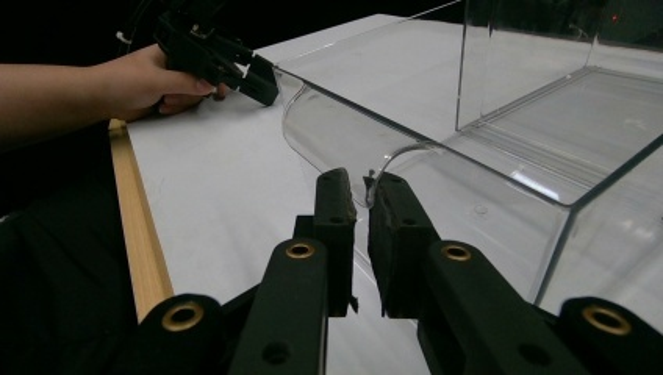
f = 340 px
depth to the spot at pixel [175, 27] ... 332 mm
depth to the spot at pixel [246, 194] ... 259 mm
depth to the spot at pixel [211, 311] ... 60 mm
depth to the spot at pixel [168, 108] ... 393 mm
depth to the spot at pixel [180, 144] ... 339 mm
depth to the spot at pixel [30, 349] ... 233 mm
